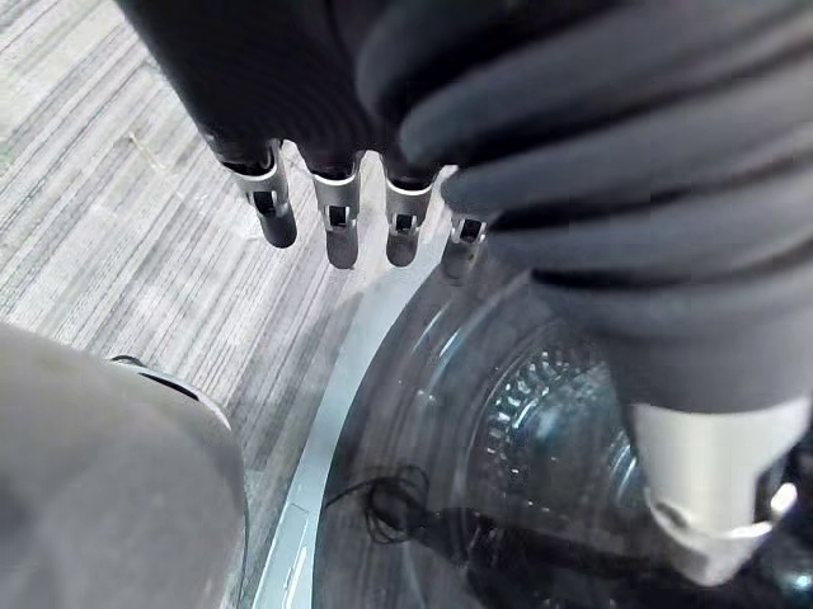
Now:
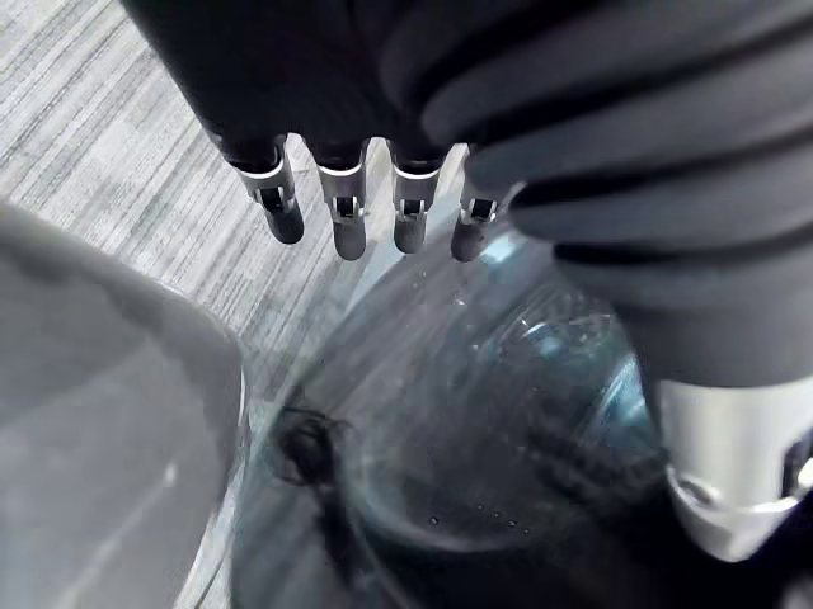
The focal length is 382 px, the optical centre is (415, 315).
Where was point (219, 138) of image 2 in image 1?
on the gripper
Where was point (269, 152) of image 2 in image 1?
on the gripper
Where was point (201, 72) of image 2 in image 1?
on the gripper
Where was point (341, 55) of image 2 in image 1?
on the gripper
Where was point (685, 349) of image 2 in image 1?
on the gripper
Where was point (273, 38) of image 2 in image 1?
on the gripper
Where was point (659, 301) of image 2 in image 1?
on the gripper
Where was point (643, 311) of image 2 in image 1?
on the gripper
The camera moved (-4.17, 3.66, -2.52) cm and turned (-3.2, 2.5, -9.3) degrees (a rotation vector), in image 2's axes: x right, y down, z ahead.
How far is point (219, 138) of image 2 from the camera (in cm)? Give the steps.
Same point in image 1: it moves with the camera, so can't triangulate
Depth ≈ 9.8 cm
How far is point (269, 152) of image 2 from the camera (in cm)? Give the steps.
Same point in image 1: it moves with the camera, so can't triangulate
Depth ≈ 10.7 cm
